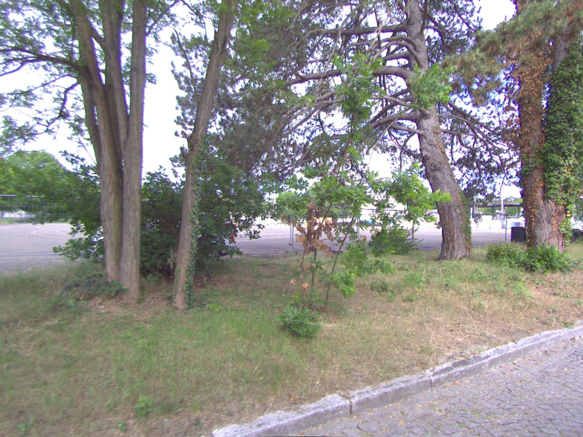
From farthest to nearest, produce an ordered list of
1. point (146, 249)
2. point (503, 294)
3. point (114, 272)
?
point (146, 249)
point (503, 294)
point (114, 272)

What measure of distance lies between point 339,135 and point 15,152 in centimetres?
776

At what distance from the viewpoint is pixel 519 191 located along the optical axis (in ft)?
31.0

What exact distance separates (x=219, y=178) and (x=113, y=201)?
1.67 meters

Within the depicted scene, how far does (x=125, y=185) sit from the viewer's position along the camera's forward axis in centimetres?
502

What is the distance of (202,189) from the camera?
21.1 feet

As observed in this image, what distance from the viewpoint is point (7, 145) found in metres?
7.61

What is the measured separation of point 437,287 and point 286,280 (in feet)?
9.67

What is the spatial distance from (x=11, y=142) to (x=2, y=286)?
3.55m

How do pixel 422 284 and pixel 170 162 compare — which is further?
pixel 170 162

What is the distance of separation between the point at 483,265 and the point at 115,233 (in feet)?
25.5

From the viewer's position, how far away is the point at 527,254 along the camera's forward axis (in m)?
8.87

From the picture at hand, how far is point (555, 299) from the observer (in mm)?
5821

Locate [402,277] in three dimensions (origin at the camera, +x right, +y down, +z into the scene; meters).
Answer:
(2.13, 1.10, 6.85)

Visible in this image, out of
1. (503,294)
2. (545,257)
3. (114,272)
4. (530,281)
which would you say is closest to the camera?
(114,272)

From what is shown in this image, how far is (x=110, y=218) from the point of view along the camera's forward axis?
5321mm

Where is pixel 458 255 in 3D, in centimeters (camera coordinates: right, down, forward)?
(485, 103, 1027)

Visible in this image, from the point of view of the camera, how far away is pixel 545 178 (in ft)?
29.2

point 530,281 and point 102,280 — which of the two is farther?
point 530,281

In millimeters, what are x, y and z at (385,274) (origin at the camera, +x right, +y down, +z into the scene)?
(1874, 1077, 7076)

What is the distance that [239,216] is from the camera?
7459mm

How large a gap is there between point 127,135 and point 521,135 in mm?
9406

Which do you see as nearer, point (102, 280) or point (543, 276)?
point (102, 280)
